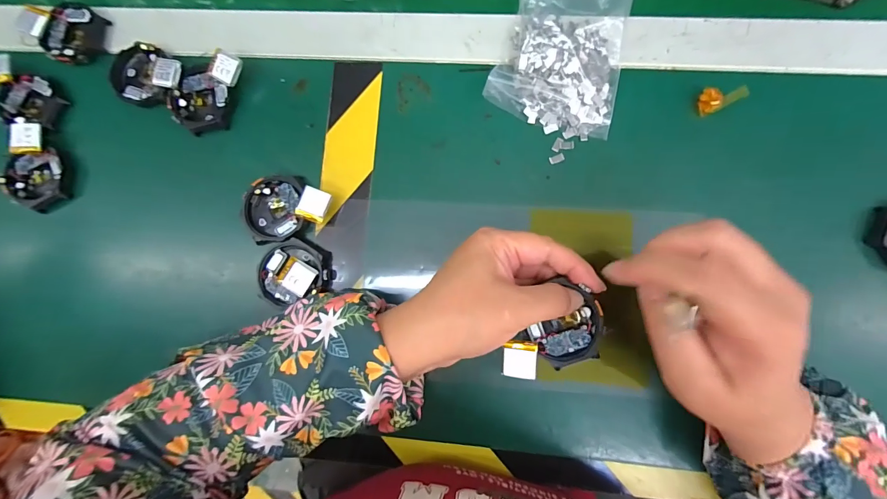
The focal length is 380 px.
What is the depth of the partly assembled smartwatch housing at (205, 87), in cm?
29.6
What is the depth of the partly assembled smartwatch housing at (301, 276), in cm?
27.7
